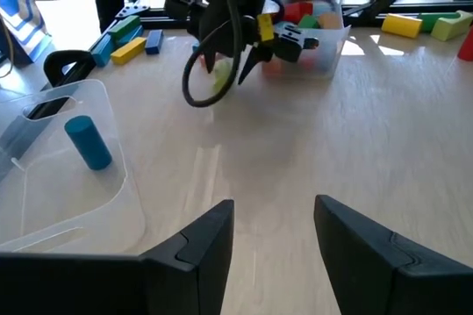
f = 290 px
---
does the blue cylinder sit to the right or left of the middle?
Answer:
left
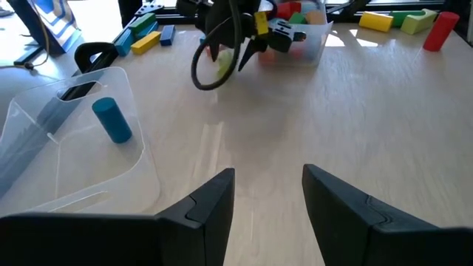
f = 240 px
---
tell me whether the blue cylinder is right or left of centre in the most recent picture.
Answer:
left
